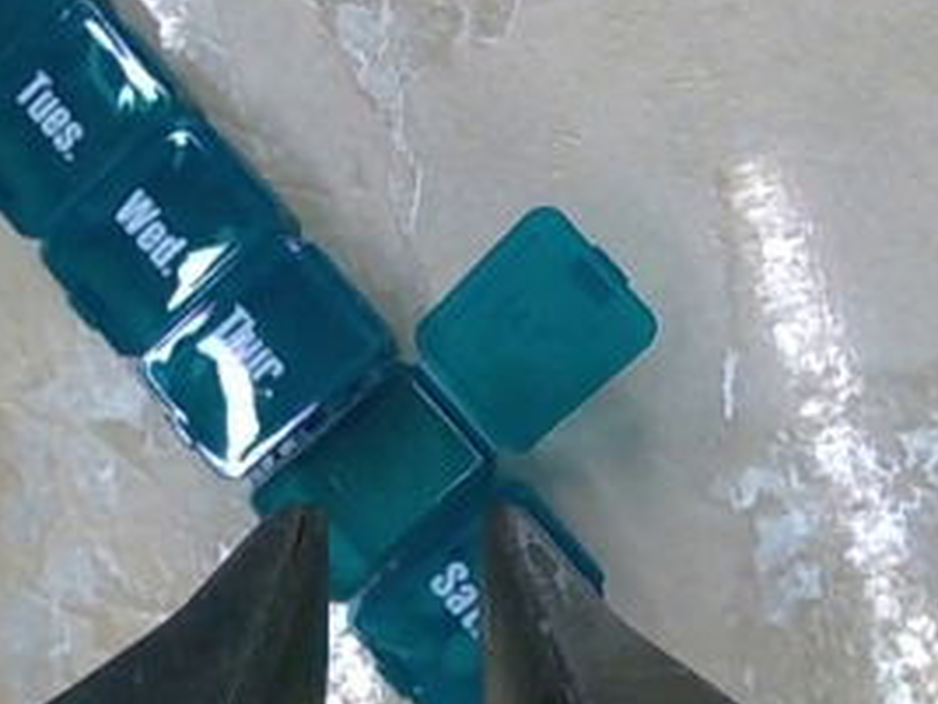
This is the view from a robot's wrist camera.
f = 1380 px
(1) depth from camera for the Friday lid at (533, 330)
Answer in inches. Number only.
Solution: 8.8
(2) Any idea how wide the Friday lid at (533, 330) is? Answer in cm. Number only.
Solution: 2.8
